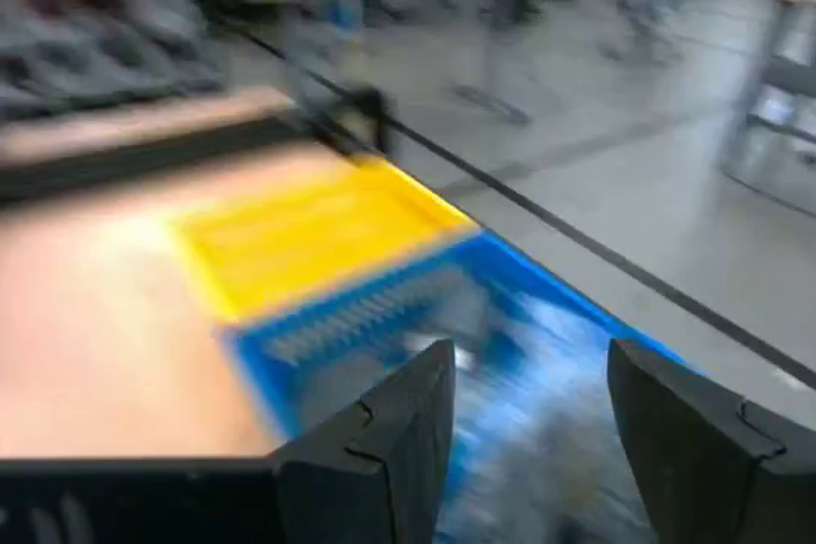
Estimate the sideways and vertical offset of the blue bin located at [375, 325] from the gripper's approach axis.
7.1 cm to the left / 6.7 cm down
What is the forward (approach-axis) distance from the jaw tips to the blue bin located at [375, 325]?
15.1 cm
